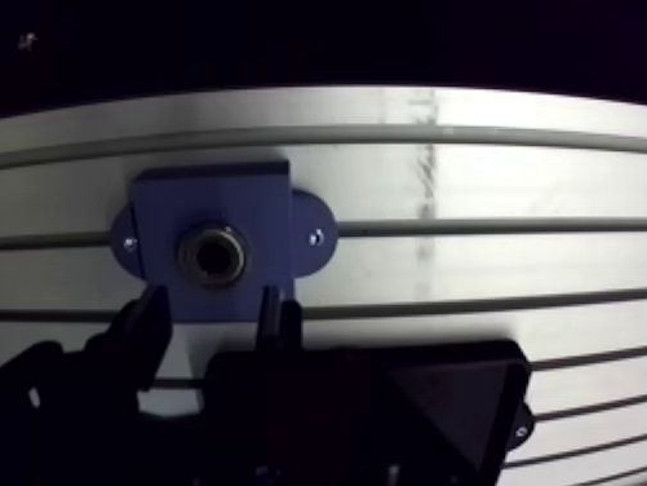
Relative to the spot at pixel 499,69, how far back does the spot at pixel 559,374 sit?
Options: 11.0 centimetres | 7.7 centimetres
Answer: 7.7 centimetres
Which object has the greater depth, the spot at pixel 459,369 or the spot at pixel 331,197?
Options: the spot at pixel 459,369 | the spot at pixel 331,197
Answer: the spot at pixel 459,369
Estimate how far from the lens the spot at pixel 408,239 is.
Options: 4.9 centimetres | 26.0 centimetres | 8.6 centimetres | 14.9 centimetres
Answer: 26.0 centimetres
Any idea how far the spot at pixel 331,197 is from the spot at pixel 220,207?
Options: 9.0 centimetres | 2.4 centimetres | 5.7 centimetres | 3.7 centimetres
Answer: 5.7 centimetres
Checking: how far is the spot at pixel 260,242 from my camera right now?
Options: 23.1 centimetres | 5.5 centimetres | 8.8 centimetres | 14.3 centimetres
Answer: 23.1 centimetres
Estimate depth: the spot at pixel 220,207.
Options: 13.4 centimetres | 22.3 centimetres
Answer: 22.3 centimetres
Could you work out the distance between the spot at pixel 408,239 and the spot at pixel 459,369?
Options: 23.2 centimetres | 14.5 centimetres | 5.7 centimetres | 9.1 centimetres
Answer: 9.1 centimetres
